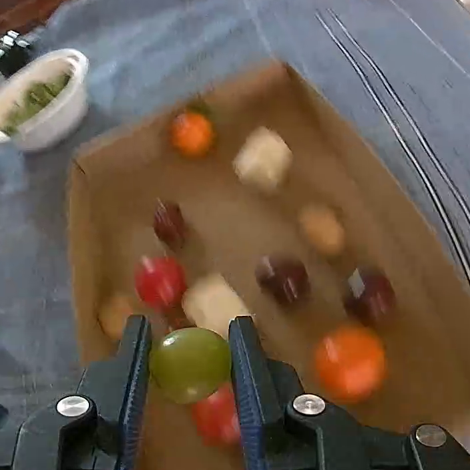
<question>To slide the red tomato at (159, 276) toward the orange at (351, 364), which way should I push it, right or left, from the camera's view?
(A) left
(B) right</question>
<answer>B</answer>
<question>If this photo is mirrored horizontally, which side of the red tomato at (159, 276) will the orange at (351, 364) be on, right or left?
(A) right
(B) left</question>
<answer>B</answer>
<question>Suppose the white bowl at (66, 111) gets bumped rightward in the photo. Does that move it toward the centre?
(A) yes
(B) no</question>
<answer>A</answer>
